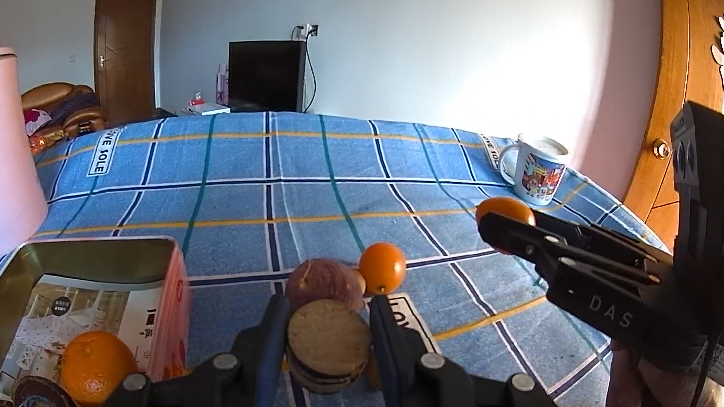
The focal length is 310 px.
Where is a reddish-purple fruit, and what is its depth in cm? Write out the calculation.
Pixel: (319, 278)
Opposite edges: (287, 285), (359, 283)
Span in the image = √((359 - 287)² + (285 - 283)²) = 72 px
Physical span ≈ 4.0 cm
Depth = focal length × physical span / span in the image = 310 × 4.0 / 72 = 17.2 cm
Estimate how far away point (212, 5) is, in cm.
208.8
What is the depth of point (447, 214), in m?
0.338
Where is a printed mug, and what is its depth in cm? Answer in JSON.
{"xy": [541, 160], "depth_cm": 37.1}
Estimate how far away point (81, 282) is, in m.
0.181
